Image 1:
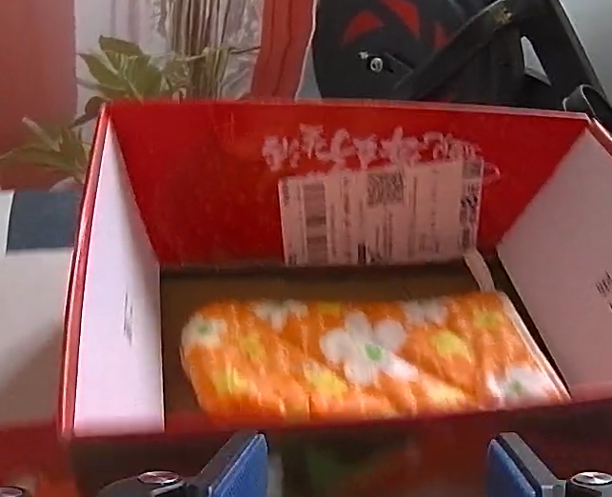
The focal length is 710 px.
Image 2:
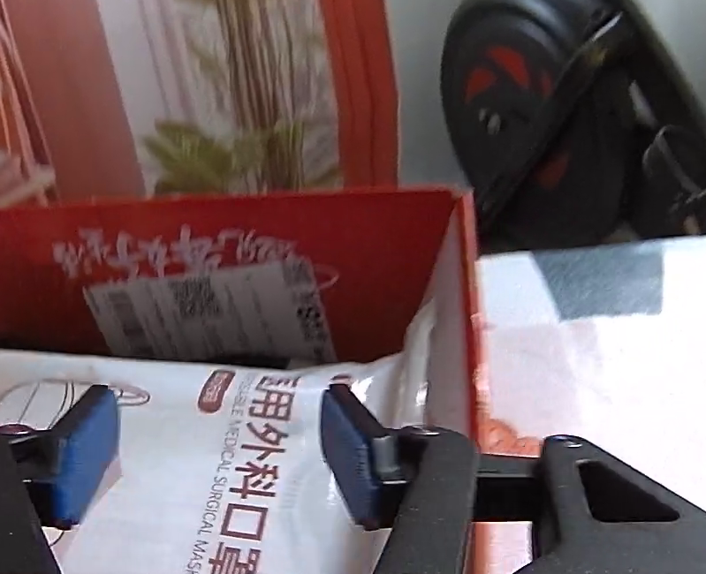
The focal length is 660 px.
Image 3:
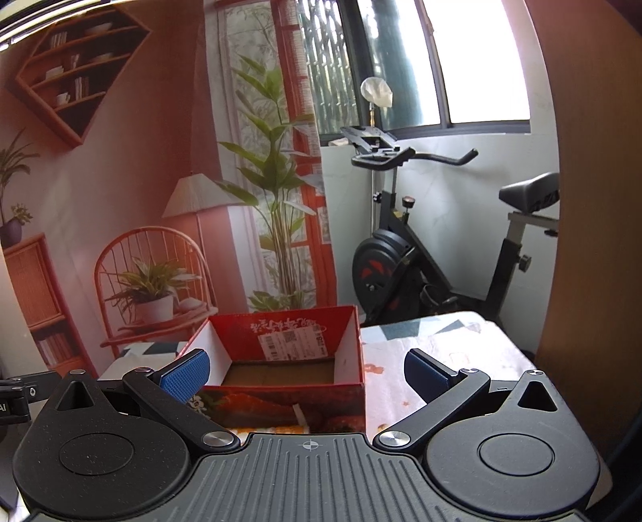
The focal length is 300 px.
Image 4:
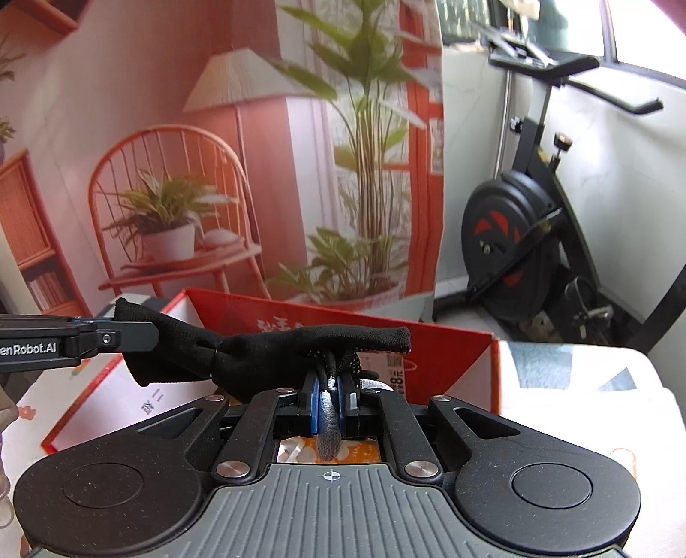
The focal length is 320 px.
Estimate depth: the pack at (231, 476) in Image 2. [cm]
The depth is 21.9 cm.
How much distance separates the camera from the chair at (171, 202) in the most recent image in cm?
Its depth is about 65.7 cm.
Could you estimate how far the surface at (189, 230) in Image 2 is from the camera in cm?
Somewhere near 31.0 cm.
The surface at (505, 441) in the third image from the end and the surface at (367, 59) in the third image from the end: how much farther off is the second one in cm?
About 55.5 cm.
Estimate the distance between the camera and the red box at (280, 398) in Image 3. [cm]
Around 37.5 cm.
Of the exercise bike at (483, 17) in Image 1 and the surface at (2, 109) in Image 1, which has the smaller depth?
Pretty sure it's the surface at (2, 109) in Image 1.
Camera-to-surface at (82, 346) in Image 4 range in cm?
Roughly 12.0 cm.
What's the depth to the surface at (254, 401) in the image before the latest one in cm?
The depth is 38.2 cm.
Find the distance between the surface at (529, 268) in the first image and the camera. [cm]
The surface at (529, 268) in the first image sits about 44.9 cm away.
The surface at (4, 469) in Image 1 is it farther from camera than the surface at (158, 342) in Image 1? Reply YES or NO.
NO
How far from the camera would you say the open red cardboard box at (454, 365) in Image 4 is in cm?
Roughly 24.6 cm.
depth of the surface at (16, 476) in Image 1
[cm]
The depth is 32.9 cm.
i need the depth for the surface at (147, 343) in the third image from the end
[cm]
It's about 35.3 cm away.
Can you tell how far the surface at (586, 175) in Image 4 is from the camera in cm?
74.3 cm from the camera.
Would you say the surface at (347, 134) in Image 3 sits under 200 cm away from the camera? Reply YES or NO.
YES
